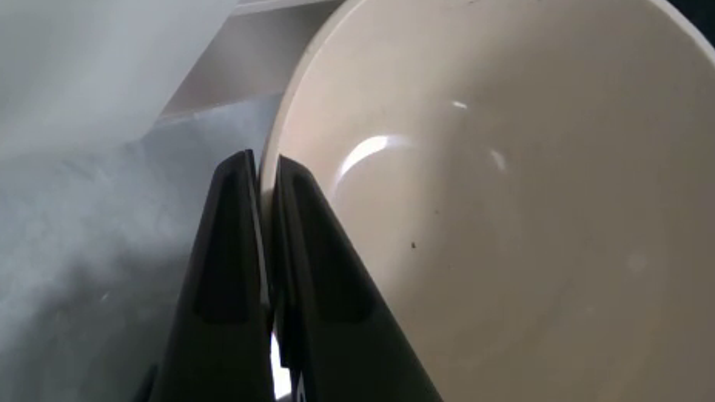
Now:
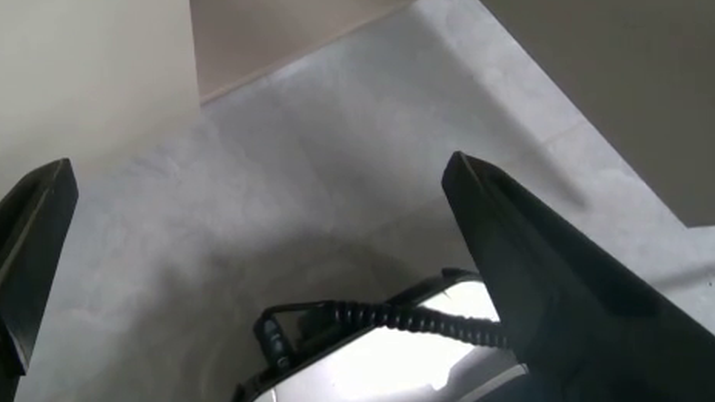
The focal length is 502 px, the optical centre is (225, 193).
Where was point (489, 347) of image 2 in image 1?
hidden
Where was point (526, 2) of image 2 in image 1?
hidden
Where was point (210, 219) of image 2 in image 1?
[125, 226]
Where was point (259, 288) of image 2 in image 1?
[159, 294]
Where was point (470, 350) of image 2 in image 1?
hidden
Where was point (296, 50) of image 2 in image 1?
[232, 99]
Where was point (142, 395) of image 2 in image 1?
[35, 381]
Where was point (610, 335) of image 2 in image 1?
on the gripper
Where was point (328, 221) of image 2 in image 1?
hidden
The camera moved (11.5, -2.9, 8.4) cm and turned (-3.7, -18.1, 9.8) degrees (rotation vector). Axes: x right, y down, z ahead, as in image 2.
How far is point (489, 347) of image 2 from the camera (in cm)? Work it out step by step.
In image 1: hidden, so can't triangulate
Estimated depth ≈ 43.3 cm
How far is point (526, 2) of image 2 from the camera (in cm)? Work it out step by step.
In image 1: hidden, so can't triangulate
Estimated depth ≈ 53.3 cm
